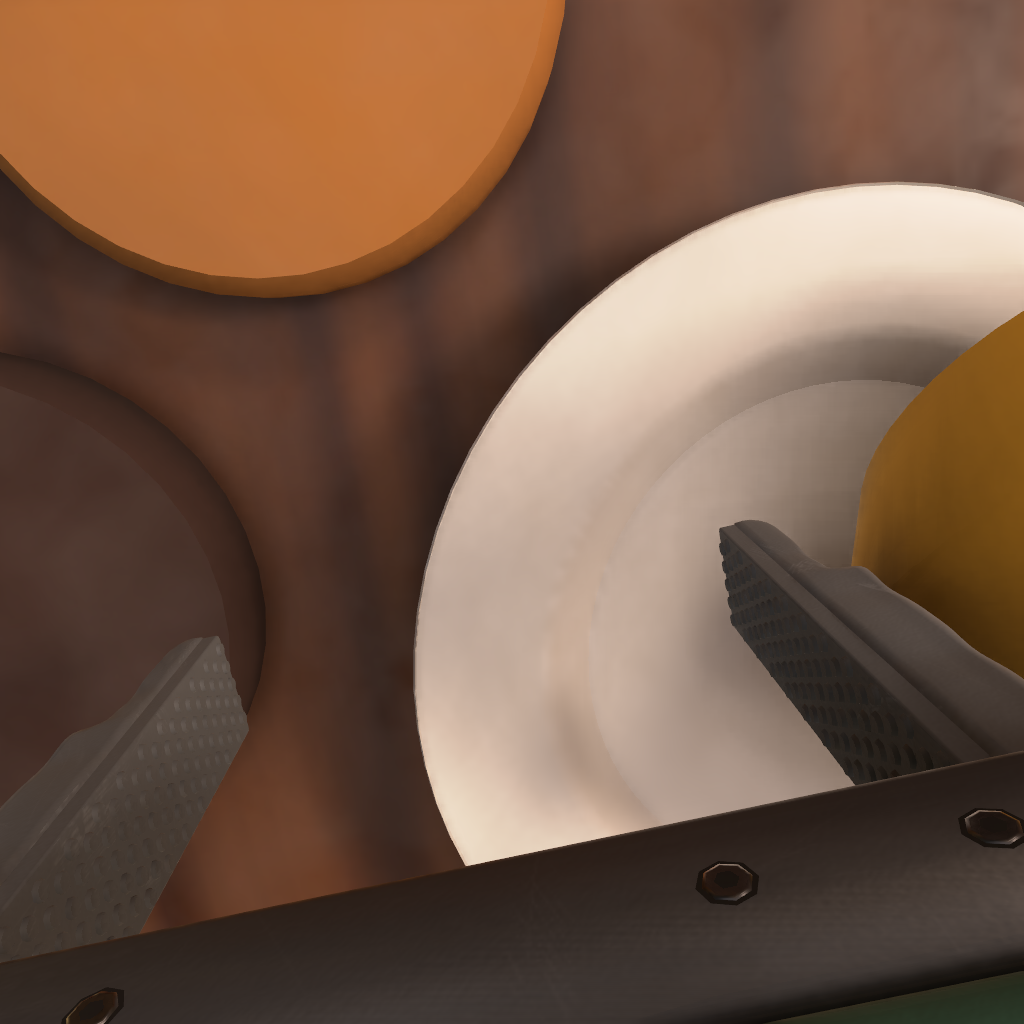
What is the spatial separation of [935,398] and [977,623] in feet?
0.198

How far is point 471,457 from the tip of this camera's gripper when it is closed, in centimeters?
5.0

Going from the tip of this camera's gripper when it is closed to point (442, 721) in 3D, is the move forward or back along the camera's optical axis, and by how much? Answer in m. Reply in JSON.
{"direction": "forward", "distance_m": 0.044}

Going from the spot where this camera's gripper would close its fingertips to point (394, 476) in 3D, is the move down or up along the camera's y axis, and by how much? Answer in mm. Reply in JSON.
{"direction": "up", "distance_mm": 37}

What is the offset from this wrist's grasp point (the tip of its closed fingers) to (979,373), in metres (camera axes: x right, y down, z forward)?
(0.103, -0.055, -0.014)

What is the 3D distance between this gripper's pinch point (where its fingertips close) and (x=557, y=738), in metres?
0.069

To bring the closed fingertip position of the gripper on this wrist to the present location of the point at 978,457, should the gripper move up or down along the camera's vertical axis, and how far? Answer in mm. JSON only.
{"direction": "up", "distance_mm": 36}

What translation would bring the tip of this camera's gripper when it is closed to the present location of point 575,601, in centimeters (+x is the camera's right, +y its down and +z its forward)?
(2.5, -0.1, 5.0)

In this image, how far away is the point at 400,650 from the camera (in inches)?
10.37

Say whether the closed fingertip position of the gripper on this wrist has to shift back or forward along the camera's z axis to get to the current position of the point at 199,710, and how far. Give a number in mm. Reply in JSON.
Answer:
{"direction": "back", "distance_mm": 20}

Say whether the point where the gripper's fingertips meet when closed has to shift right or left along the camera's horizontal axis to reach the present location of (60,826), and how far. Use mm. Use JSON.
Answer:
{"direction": "left", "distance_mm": 56}

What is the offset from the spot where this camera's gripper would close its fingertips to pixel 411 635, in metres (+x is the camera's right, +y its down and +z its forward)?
(-0.024, 0.013, 0.079)

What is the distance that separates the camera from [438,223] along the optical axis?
214mm

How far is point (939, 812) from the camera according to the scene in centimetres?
6.6

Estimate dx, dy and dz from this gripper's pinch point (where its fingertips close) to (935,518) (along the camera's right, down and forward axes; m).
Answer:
(0.087, -0.025, -0.028)

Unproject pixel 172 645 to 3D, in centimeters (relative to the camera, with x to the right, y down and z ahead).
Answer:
(-9.7, 3.8, 23.7)

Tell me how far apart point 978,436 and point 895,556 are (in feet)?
0.090

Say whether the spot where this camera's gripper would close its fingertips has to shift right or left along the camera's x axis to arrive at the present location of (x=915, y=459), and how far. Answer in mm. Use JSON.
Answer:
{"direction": "right", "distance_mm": 92}

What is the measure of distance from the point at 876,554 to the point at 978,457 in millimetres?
31

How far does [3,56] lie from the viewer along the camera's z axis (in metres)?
0.198
